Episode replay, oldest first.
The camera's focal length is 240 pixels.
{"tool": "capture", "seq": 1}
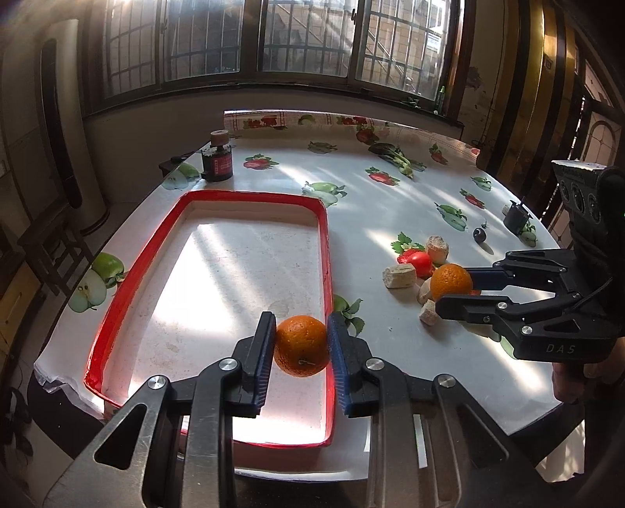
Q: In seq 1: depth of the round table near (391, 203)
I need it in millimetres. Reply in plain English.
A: I'd say 408 mm.
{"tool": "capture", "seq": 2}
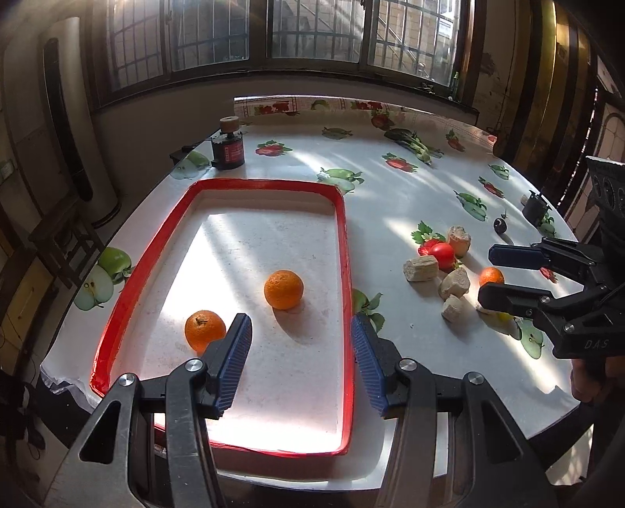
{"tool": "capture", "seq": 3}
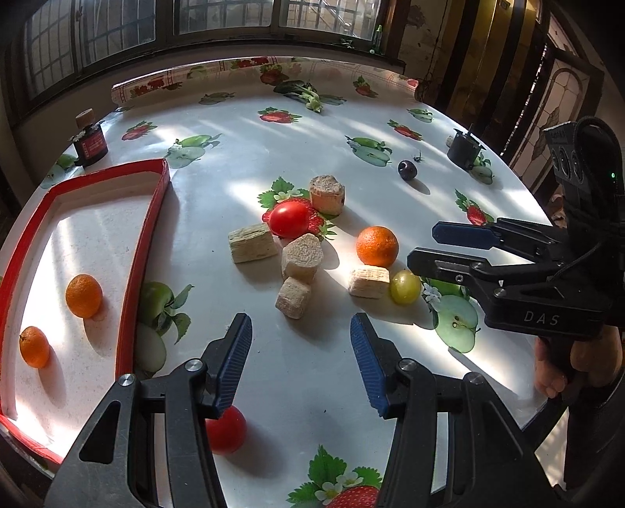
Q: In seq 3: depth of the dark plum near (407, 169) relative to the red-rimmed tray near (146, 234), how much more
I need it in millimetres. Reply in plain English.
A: Looks like 115 mm.
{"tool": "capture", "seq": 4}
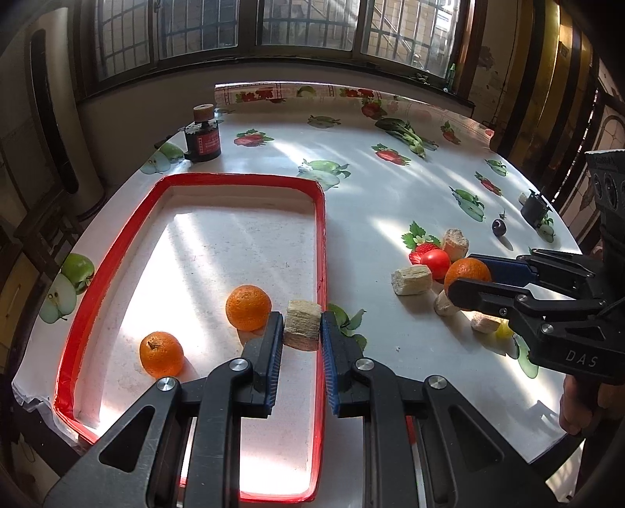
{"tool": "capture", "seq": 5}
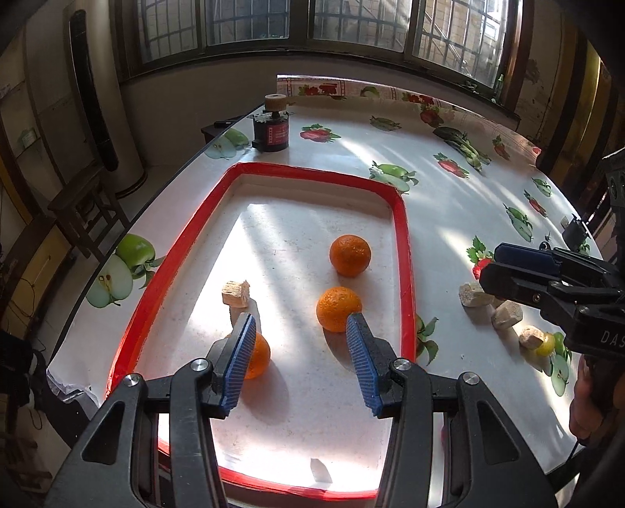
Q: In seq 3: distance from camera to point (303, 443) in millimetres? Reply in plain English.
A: Estimated at 117 mm.
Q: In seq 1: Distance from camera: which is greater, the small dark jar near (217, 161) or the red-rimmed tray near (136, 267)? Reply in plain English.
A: Looks like the small dark jar.
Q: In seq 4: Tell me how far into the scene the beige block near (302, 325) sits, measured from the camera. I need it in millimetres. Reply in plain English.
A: Maybe 113 mm.
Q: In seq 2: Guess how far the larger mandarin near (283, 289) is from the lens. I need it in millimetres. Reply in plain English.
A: Looks like 200 mm.
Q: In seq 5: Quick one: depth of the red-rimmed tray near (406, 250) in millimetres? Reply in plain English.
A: Approximately 210 mm.
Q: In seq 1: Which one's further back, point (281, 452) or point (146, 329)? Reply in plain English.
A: Point (146, 329).
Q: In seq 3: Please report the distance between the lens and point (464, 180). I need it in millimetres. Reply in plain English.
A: 338 mm, roughly.
